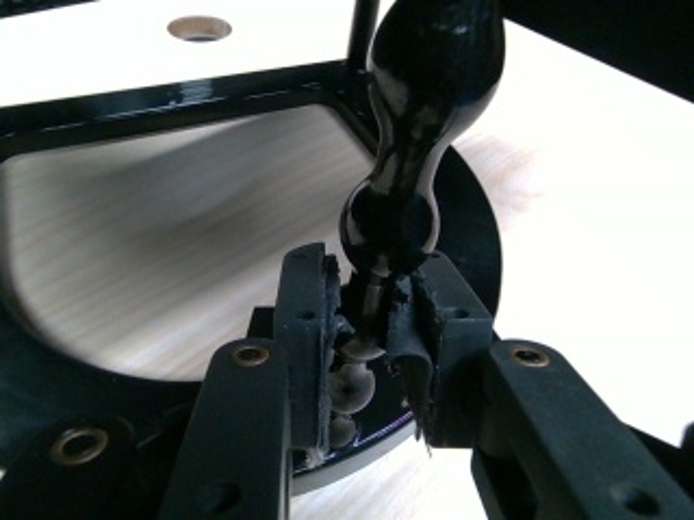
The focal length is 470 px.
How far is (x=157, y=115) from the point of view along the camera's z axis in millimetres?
264

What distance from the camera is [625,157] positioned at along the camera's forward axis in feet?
1.010

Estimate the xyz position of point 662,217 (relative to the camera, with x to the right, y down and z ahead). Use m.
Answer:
(0.175, -0.024, 0.271)

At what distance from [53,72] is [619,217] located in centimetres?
35.5

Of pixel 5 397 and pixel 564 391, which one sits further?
pixel 5 397

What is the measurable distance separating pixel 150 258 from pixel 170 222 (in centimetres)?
2.4

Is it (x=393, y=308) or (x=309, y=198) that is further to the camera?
(x=309, y=198)

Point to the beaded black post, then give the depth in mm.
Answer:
[426,87], 67 mm

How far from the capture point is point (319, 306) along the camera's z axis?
83 millimetres

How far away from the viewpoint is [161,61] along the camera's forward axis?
318 millimetres

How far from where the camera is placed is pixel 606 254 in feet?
0.801

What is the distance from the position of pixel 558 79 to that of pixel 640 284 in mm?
204

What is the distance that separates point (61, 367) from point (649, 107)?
0.406 meters

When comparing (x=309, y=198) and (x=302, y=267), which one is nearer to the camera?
(x=302, y=267)

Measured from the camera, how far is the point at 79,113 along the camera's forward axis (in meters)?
0.250

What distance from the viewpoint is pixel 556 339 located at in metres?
0.205

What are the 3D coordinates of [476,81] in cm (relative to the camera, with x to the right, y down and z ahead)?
(1.8, -2.5, 6.7)

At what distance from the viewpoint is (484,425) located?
0.076 m
